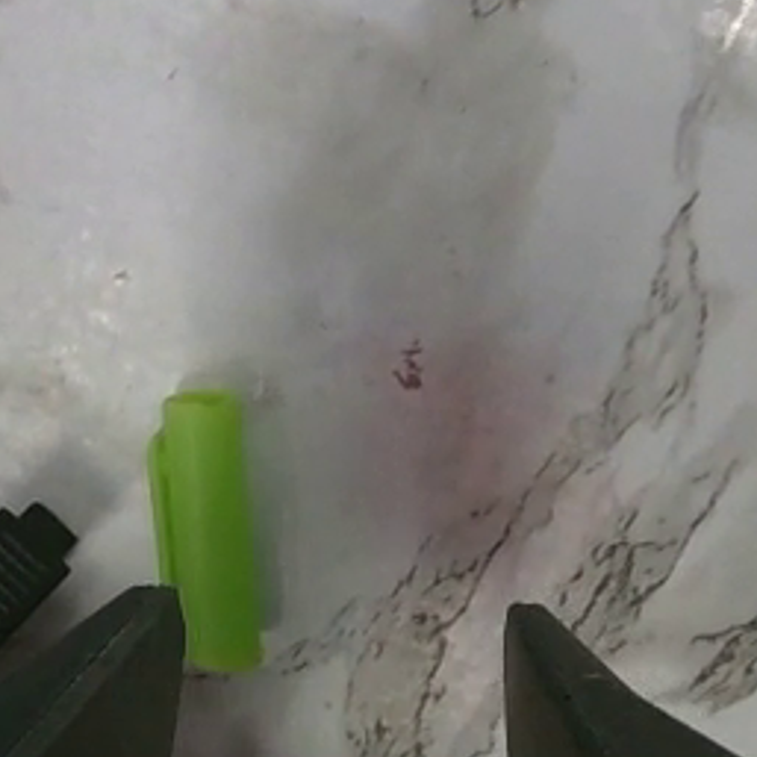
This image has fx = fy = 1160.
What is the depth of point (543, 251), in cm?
16.8
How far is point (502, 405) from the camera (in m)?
0.17
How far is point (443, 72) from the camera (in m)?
0.16
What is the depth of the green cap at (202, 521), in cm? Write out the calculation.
Real span ≈ 4.3 cm
Opposite edges: (190, 392), (217, 670)
Span in pixels = sqrt((217 - 190)^2 + (670 - 392)^2) = 279 px
Distance = focal length * real span / span in pixels = 1160 * 4.3 / 279 = 17.9 cm
